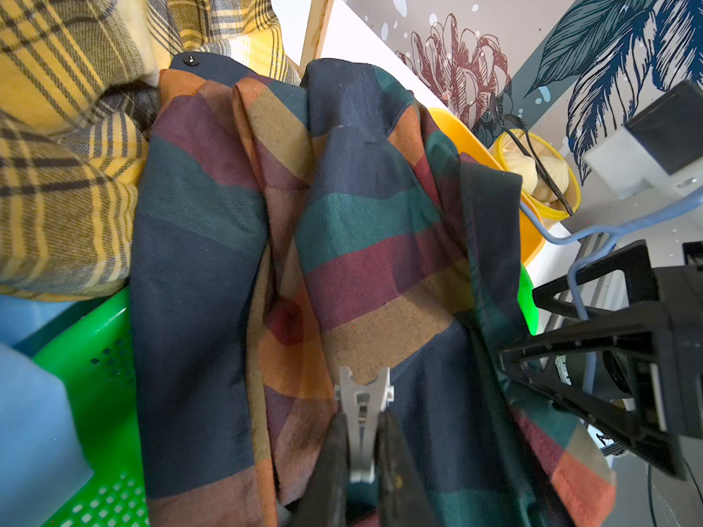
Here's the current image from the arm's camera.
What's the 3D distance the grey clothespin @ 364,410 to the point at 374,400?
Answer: 0.4 centimetres.
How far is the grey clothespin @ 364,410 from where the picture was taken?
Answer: 9.1 centimetres.
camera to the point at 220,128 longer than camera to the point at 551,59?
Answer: No.
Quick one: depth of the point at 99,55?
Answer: 16.5 centimetres.
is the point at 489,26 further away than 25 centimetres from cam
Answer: Yes.
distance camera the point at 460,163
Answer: 21.0 centimetres.
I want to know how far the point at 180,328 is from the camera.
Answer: 17.7 centimetres.
